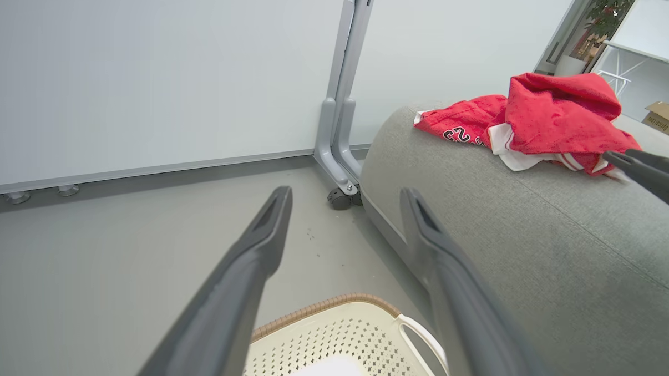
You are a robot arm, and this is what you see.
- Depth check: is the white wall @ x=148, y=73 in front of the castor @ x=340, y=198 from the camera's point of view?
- Yep.
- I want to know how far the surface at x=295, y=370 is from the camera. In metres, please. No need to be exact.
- Depth: 0.40 metres.
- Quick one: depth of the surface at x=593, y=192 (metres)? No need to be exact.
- I'd say 0.34 metres.
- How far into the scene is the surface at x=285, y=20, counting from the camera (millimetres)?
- Approximately 548 millimetres.
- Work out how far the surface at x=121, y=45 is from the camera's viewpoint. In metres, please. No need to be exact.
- That's 0.44 metres.
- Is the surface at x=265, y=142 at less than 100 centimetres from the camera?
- Yep.
